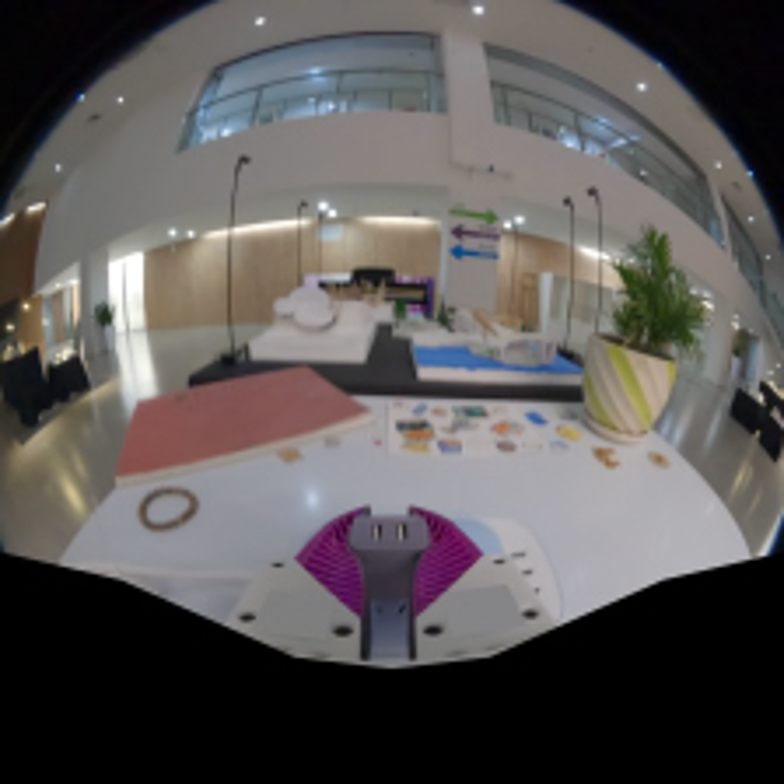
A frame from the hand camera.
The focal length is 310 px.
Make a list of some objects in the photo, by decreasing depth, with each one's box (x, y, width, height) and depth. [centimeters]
- black chair: [350, 266, 46, 21], 367.3 cm
- sticker sheet: [388, 399, 196, 59], 43.5 cm
- red notebook: [116, 368, 255, 118], 34.6 cm
- striped plant pot: [584, 336, 92, 105], 34.1 cm

